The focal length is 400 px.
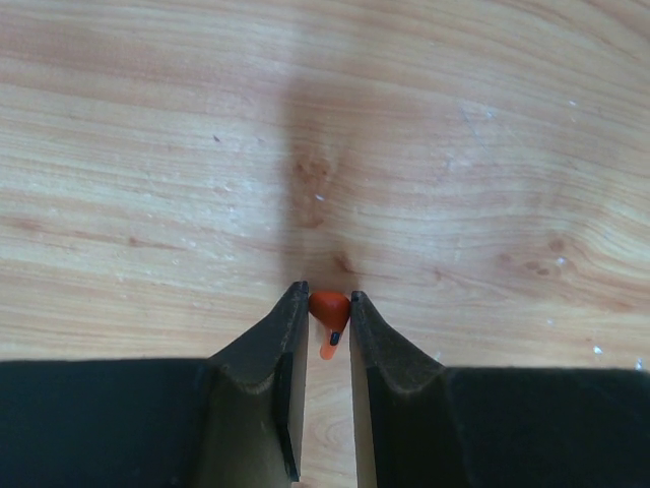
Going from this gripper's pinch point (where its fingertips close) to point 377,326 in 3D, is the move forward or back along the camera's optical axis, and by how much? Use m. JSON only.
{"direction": "back", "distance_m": 0.045}

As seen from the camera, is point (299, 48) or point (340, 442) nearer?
point (299, 48)

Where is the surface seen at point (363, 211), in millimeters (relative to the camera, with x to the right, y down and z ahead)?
(11, -12, 139)

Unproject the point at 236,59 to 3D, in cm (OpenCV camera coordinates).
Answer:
(-2.8, -5.6, 11.7)

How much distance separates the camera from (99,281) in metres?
0.153

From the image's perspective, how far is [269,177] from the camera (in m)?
0.133

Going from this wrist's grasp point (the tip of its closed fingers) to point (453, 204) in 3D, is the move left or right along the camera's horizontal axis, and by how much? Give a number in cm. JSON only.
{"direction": "right", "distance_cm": 4.3}

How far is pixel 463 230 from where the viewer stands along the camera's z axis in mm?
141

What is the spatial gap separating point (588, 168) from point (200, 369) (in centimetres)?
14.1

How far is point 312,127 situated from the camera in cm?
12.5

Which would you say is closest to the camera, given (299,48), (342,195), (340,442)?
(299,48)

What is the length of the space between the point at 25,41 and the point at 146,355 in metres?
0.121

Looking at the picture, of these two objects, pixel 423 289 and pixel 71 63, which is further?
pixel 423 289

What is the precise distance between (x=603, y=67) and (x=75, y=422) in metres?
0.148

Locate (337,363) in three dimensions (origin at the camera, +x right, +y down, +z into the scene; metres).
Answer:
(0.003, 0.050, 0.171)

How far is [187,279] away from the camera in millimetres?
152

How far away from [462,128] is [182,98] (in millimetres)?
88

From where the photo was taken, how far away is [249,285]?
0.503 feet

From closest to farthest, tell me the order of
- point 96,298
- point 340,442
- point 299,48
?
point 299,48 < point 96,298 < point 340,442

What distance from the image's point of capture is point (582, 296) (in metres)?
0.154

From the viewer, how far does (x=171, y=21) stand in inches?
4.42

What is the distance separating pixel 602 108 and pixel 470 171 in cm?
4.3

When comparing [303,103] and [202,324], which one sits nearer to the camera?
[303,103]

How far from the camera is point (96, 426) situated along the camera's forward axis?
3.0 cm

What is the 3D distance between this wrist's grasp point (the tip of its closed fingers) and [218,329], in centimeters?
5.0

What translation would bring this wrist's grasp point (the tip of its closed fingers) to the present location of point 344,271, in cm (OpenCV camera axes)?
(0.6, -0.9, 0.1)

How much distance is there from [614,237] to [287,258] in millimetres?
119
